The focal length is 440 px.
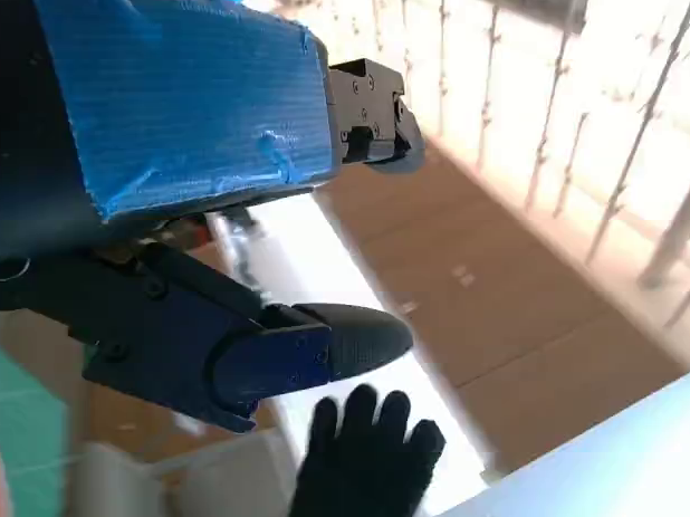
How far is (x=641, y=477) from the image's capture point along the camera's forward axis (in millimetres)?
916

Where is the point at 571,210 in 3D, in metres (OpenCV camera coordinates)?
(1.408, -0.300, 2.730)

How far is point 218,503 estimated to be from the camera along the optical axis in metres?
1.425

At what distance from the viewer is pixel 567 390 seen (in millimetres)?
1791

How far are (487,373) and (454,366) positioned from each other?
0.139 m

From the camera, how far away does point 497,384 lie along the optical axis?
6.127 feet

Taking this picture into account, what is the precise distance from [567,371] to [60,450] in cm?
185.8

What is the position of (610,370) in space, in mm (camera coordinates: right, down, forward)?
(1099, 463, 1814)

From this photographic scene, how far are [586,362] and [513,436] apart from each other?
0.463 meters

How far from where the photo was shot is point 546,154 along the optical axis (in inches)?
113.99

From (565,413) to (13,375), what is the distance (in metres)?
1.828

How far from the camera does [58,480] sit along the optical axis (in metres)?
0.487

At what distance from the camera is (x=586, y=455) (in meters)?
0.963

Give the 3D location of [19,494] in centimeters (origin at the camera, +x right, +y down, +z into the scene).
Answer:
(-31.9, 23.1, 42.1)

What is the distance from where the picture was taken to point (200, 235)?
113.08 inches

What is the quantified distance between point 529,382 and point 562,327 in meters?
0.321

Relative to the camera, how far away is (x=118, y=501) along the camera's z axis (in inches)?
46.13

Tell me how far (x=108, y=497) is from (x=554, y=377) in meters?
1.658
